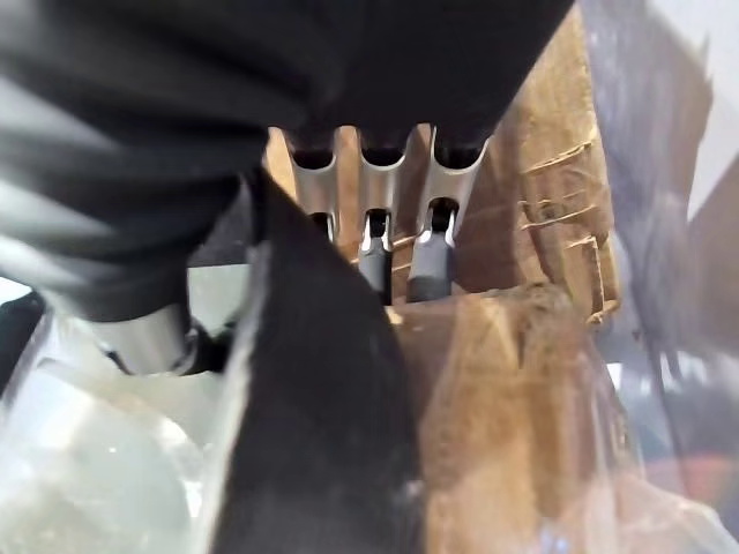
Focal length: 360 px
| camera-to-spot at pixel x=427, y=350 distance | 11.8 cm |
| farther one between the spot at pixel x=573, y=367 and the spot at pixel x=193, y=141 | the spot at pixel x=573, y=367 |
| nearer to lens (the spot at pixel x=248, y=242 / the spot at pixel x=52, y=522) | the spot at pixel x=248, y=242 |
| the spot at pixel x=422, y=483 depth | 10.0 cm |
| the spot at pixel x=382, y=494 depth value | 8.8 cm |
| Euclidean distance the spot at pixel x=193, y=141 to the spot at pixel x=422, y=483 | 9.7 cm |
